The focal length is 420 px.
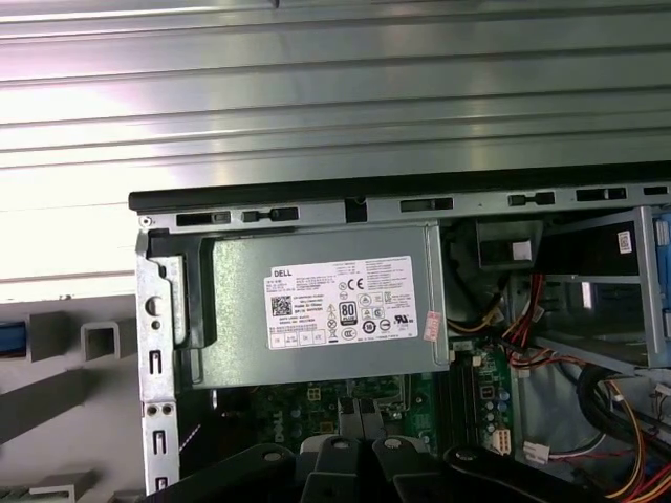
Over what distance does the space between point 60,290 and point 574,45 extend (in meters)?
0.53

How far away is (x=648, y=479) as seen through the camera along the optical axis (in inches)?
12.43

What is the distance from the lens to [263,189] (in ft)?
0.68

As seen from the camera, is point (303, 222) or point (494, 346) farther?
point (494, 346)

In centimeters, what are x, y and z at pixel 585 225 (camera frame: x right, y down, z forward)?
(16.4, -2.0, 27.0)

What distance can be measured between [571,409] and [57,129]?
1.750 feet

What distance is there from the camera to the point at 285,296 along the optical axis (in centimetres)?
21.5

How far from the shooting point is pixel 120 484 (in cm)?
35.6

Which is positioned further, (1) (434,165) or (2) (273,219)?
(1) (434,165)

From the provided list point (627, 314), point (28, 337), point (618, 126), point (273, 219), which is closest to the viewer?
point (273, 219)

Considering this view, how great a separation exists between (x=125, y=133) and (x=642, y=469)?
501mm

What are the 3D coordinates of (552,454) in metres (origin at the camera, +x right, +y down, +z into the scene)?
(0.190, 0.174, 0.361)

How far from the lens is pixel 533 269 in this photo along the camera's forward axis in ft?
1.12

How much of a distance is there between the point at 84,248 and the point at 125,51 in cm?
18.6

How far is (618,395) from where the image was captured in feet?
1.03

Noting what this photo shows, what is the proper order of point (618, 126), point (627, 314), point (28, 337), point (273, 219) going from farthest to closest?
point (618, 126)
point (627, 314)
point (28, 337)
point (273, 219)

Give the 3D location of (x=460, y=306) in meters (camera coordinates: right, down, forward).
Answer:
(0.111, 0.044, 0.368)

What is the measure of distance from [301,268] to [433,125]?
0.780 feet

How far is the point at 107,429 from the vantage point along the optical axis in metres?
0.36

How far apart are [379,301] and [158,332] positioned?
0.11m

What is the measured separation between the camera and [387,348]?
0.22 metres

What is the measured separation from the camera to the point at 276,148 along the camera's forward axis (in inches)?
14.92
